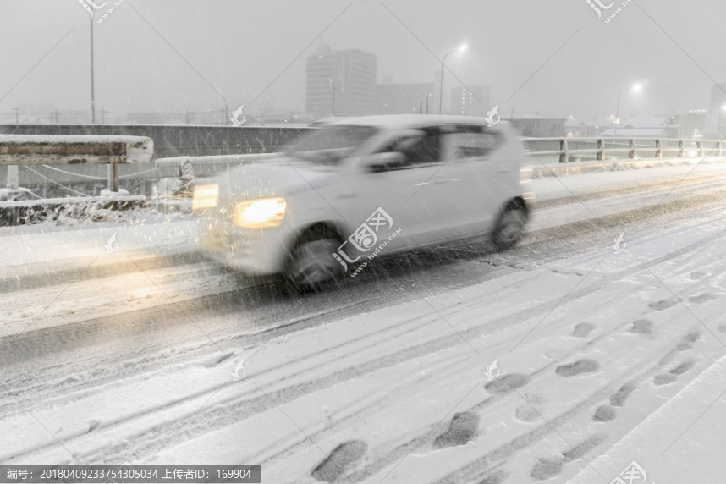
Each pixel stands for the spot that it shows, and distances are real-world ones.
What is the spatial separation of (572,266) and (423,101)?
13.8m

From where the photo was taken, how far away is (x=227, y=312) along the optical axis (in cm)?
527

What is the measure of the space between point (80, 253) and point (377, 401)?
16.7 feet

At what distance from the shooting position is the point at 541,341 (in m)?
4.57

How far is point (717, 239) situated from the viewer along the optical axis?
8.63 meters

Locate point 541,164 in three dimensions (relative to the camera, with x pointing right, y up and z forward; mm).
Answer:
(5657, 2460, 18796)

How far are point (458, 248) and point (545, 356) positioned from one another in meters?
3.82

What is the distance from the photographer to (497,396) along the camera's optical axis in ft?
12.1

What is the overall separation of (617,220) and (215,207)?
7.48 metres

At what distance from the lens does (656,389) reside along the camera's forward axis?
377 centimetres

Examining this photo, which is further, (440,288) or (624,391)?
(440,288)

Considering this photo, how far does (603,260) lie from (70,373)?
594 centimetres

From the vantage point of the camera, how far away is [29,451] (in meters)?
3.08

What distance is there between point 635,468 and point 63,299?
16.2 feet

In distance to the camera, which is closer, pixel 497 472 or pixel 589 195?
pixel 497 472

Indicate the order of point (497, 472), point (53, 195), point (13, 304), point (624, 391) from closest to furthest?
point (497, 472) < point (624, 391) < point (13, 304) < point (53, 195)

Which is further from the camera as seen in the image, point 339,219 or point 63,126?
point 63,126

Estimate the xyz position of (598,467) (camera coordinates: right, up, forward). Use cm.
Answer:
(116, -111, 292)

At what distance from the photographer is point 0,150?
26.6ft

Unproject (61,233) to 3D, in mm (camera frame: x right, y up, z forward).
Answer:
(-4170, 111, 8219)

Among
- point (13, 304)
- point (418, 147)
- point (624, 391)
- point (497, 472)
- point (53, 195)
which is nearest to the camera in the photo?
point (497, 472)

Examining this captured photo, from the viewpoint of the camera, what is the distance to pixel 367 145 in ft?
20.4

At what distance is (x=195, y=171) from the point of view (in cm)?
1100
